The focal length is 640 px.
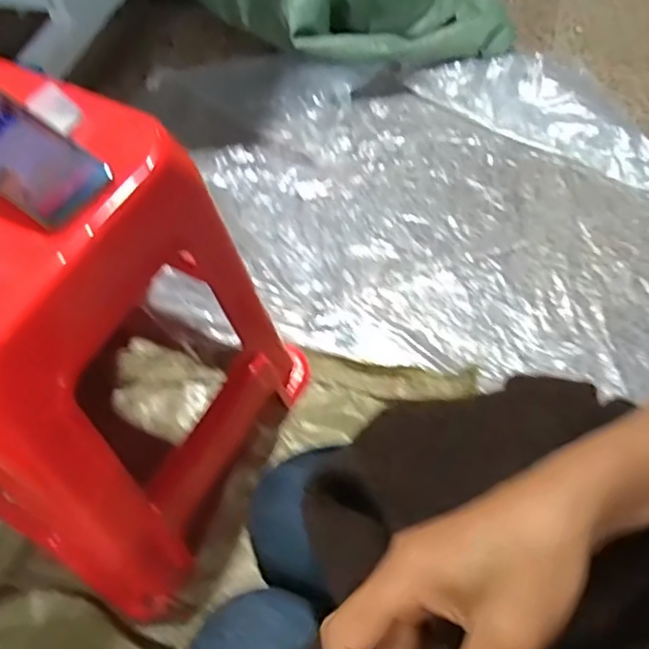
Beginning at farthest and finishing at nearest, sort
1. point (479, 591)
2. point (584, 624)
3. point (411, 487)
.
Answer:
point (411, 487)
point (584, 624)
point (479, 591)

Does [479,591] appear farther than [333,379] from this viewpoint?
No

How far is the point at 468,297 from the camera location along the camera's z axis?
105.8cm

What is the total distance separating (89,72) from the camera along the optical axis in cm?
156.6

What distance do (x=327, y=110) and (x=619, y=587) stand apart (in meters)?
1.074

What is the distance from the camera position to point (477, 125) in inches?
50.11

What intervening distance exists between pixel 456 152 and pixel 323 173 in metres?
0.264

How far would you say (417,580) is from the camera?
0.901 feet

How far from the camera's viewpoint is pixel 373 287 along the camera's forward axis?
1080 mm

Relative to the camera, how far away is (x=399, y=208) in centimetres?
117.7

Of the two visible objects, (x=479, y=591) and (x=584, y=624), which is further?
(x=584, y=624)

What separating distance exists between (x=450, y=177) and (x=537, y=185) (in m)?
0.160

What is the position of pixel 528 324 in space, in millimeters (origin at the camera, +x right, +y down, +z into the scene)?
(324, -1, 1024)

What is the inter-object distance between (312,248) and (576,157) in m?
0.535

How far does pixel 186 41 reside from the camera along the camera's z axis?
1.487 meters

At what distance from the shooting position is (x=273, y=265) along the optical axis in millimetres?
1109

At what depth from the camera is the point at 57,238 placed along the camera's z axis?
513 mm

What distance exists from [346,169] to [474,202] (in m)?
0.250

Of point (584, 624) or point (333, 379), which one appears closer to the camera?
point (584, 624)

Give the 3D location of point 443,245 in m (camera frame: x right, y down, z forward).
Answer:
(0.210, -0.139, 1.126)

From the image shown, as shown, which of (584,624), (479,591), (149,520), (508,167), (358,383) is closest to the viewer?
(479,591)

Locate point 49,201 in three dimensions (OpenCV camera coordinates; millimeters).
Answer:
(-227, -102, 515)

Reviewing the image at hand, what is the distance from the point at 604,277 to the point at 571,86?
474mm
